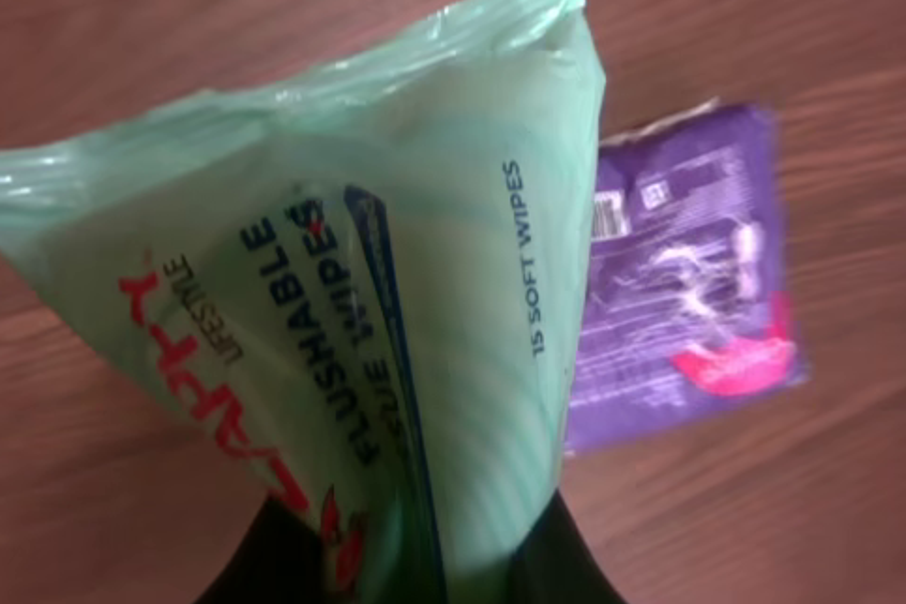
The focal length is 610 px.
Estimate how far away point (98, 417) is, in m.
0.28
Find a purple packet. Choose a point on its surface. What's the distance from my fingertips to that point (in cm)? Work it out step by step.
Where the fingertips would meet: pixel (392, 487), depth ≈ 9.5 cm
Purple packet: pixel (689, 351), depth ≈ 25.0 cm
Ahead = object depth − fingertip depth = 25.0 − 9.5 = 15.5 cm
Right of the fingertips ≈ 12.1 cm
Down from the fingertips ≈ -0.1 cm
Distance = √(ahead² + right² + down²) = √(15.5² + 12.1² + (-0.1)²) = 19.7 cm
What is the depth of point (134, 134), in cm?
27.1
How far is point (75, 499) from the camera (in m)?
0.28
